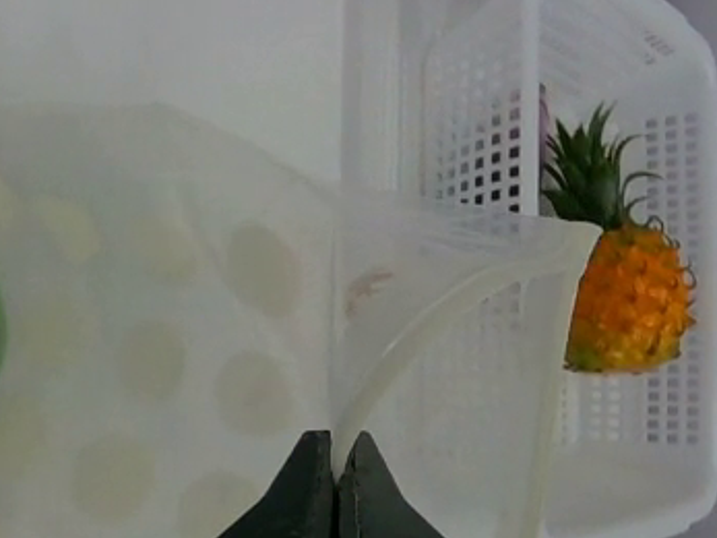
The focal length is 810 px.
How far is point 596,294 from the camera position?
1.760 ft

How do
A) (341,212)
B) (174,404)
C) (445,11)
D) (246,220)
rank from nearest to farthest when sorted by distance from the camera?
1. (174,404)
2. (246,220)
3. (341,212)
4. (445,11)

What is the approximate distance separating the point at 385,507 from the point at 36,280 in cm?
26.7

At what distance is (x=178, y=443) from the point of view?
14.48 inches

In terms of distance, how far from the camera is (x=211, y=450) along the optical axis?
0.380 meters

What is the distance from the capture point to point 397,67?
517mm

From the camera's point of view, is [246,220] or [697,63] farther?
[697,63]

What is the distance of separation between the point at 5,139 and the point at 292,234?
15.6cm

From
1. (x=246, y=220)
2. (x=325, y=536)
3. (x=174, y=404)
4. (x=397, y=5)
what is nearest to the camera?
(x=325, y=536)

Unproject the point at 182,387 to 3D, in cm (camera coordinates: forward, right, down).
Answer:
(37.4, -8.3, 5.6)

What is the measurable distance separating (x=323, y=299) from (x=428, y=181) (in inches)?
4.40

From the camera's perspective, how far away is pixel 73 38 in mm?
358

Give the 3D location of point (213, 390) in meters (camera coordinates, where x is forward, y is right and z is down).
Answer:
(0.386, -0.070, 0.059)

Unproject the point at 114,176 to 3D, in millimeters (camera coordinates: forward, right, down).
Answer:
(364, -110, -41)

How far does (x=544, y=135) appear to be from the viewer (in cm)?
62.1

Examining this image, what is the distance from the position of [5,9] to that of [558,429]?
1.562 ft

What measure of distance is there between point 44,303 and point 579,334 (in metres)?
0.352

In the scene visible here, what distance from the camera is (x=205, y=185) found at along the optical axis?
0.399m

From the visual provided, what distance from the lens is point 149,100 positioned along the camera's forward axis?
38.3cm

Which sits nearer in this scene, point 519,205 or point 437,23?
point 519,205

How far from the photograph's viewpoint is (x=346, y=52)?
0.485 metres

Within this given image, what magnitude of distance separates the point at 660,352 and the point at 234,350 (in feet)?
0.984

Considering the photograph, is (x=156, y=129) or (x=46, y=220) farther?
(x=156, y=129)
